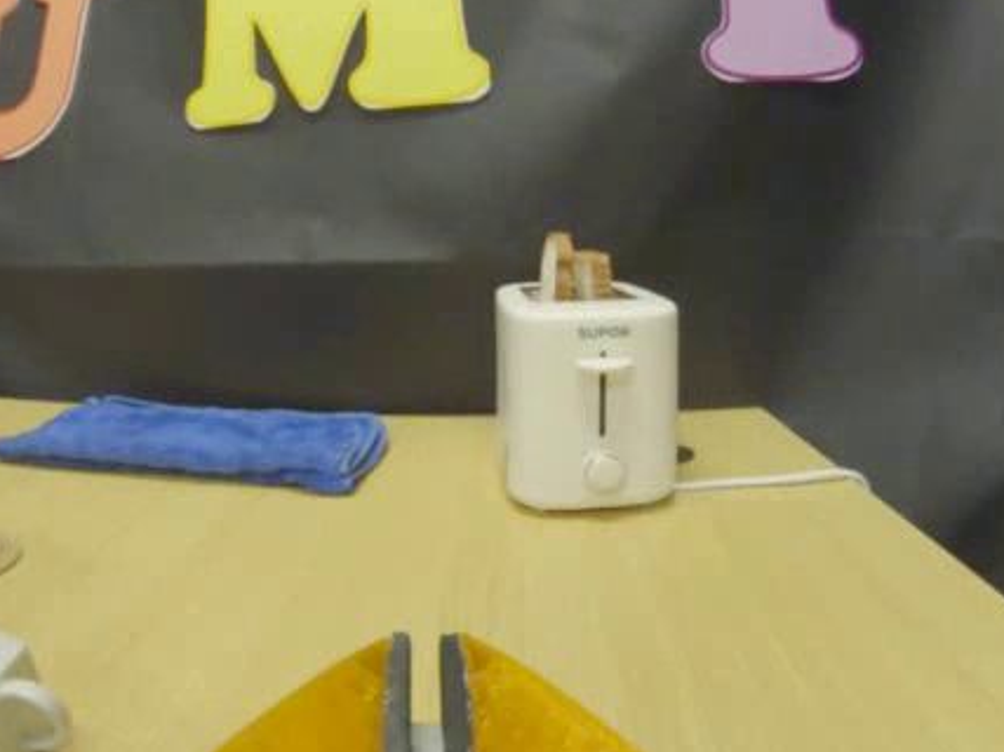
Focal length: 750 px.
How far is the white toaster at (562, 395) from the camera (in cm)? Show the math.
True size ≈ 12.9 cm
Edge pixels: (497, 395), (678, 395)
Size in the image = 678 − 497 = 181 px
Depth = focal length × true size ÷ size in the image = 750 × 12.9 ÷ 181 = 53.5 cm
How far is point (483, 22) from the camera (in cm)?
71.5
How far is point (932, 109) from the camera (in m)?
0.575
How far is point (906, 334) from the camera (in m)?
0.627
